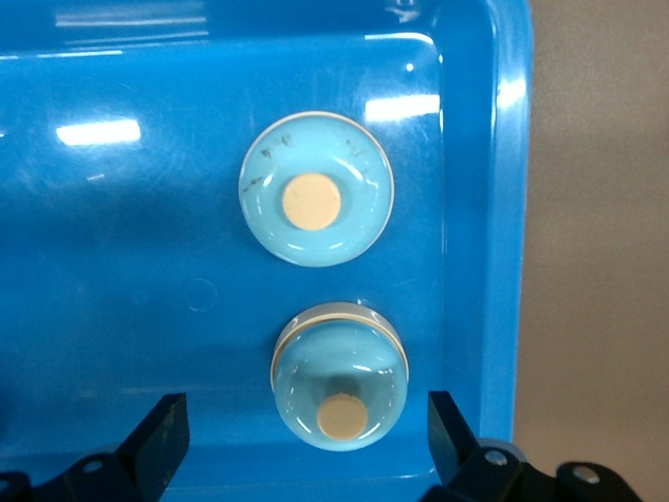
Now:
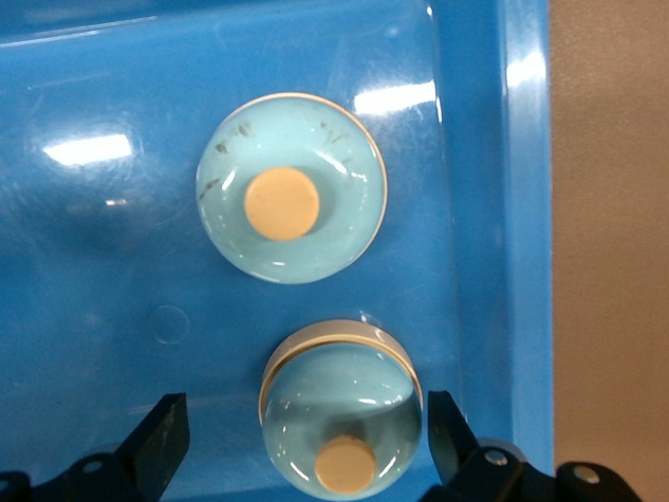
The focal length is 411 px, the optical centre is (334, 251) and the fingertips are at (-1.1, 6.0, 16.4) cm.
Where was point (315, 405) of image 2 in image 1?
[320, 368]
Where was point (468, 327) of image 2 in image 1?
[451, 318]
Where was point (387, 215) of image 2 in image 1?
[392, 217]
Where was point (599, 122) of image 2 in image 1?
[573, 155]
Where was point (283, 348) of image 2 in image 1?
[295, 322]
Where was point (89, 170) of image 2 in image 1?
[147, 161]
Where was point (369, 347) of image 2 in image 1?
[367, 325]
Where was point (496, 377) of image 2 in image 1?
[470, 360]
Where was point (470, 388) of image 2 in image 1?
[449, 371]
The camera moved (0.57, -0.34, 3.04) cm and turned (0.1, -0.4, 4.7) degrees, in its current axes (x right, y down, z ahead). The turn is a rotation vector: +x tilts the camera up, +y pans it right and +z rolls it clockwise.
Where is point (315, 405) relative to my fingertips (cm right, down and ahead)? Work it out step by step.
Match in image 1: (320, 368)
Lens distortion: small
Without the rotation = (320, 368) rotated by (-0.1, 0.4, -4.7) degrees = (333, 369)
Disparity in y = 369 − 405 = -36 px
Pixels from centre = 369 − 251 = 118 px
Depth = (focal length × move down − pixels from centre × move ahead) ÷ disparity = (411 × (-0.34) − 118 × 3.04) ÷ (-36) = (-139.74 − 358.72) ÷ (-36) = -498.46 ÷ (-36) = 13.8 cm
Right of the camera = (x − centre x) × depth ÷ focal length = (315 − 334) × 13.8 ÷ 411 = -0.6 cm
Down from the camera = (y − centre y) × depth ÷ focal length = (405 − 251) × 13.8 ÷ 411 = 5.2 cm
From the fingertips = (right, down, depth) − fingertips = (-0.6, 5.2, 13.8) − (-1.1, 6.0, 16.4) = (0.5, -0.8, -2.6) cm
Would the fingertips close on that exact spot? maybe
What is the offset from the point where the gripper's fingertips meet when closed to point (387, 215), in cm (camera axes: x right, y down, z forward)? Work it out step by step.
Match in image 1: (392, 217)
Lens distortion: small
Without the rotation = (392, 217) rotated by (-0.1, 0.4, -4.7) degrees = (392, 213)
Disparity in x = 392 − 387 = 5 px, too small to triangulate
Estimated depth ≈ 15.4 cm
Right of the camera = (x − centre x) × depth ÷ focal length = (387 − 334) × 15.4 ÷ 411 = 2.0 cm
Down from the camera = (y − centre y) × depth ÷ focal length = (215 − 251) × 15.4 ÷ 411 = -1.3 cm
From the fingertips = (right, down, depth) − fingertips = (2.0, -1.3, 15.4) − (-1.1, 6.0, 16.4) = (3.1, -7.3, -1.0) cm
Would the fingertips close on that exact spot? no
